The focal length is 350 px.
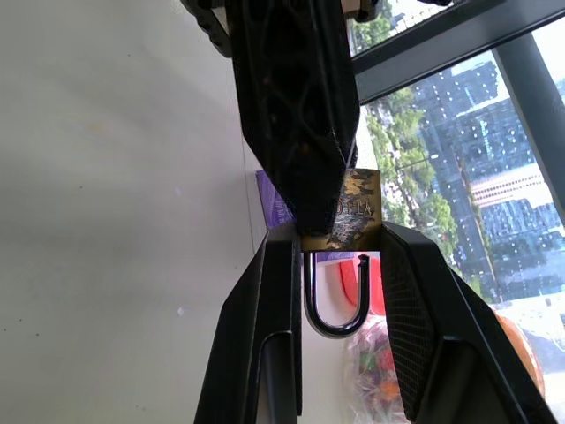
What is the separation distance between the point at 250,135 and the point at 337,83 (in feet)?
0.07

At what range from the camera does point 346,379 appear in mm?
375

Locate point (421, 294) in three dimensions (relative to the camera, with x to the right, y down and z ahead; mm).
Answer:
(27, 16, 65)

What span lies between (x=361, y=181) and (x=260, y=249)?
4.1 cm

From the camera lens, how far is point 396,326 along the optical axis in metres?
0.08

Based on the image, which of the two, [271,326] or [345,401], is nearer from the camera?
[271,326]

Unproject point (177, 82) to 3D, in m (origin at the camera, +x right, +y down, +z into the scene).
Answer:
(-0.086, -0.110, 0.295)

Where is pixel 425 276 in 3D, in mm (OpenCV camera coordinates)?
(29, 13, 68)

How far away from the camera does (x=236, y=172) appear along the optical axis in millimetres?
332

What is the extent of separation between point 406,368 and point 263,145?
55mm

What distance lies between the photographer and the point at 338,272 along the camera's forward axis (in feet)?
1.47

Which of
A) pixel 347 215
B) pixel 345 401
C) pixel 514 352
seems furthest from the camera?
pixel 345 401

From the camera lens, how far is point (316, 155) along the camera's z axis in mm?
73

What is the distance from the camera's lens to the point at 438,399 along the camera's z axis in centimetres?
6.3

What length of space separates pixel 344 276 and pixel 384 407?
0.494 ft

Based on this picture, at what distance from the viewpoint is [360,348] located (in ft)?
1.27

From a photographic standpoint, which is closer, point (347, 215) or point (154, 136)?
point (347, 215)

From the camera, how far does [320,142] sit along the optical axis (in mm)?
71

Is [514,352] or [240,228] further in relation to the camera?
[240,228]

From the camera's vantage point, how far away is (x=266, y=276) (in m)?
0.07

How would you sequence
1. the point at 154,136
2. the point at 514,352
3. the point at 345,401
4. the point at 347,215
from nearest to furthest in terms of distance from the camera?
the point at 514,352, the point at 347,215, the point at 154,136, the point at 345,401

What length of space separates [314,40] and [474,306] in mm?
58

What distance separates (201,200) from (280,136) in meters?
0.21
